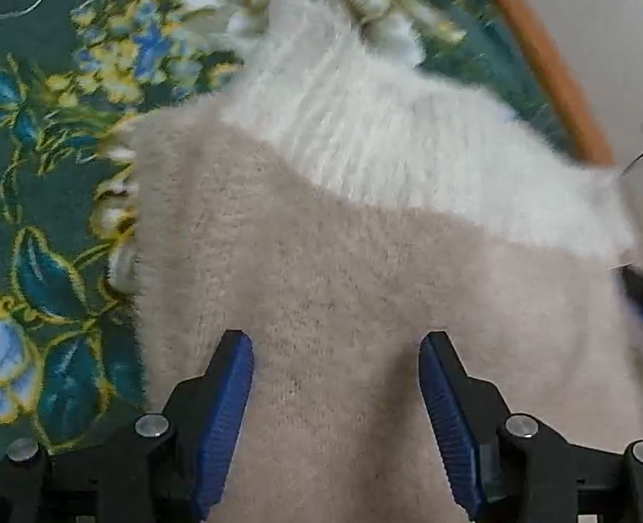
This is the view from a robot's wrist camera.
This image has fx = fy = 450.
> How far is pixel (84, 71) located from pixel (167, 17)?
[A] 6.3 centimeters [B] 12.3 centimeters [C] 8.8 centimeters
[C] 8.8 centimeters
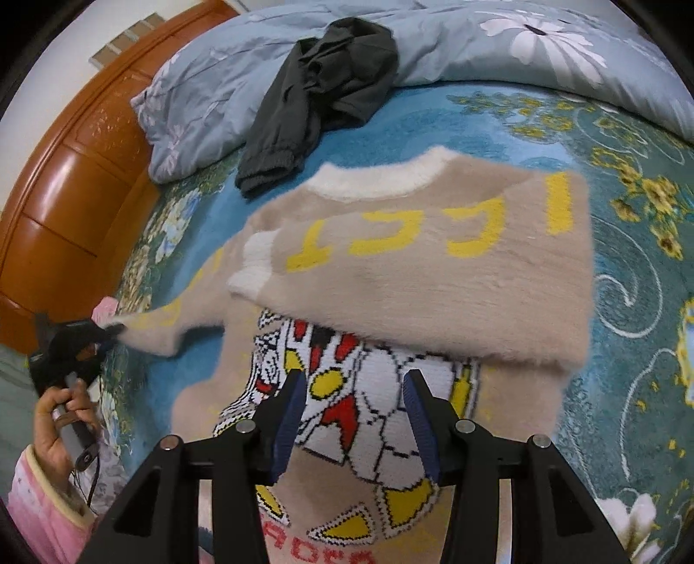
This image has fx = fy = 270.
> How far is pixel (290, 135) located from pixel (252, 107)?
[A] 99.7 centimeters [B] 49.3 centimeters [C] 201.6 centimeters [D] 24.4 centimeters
[D] 24.4 centimeters
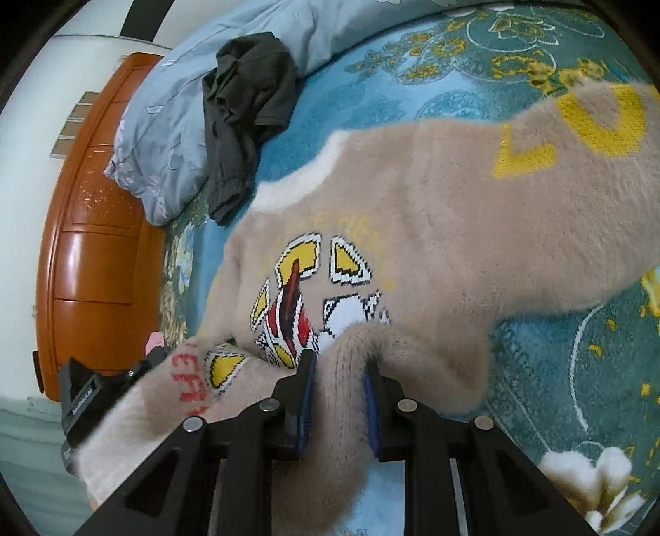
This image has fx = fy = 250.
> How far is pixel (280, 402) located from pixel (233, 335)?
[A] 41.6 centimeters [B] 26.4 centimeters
[B] 26.4 centimeters
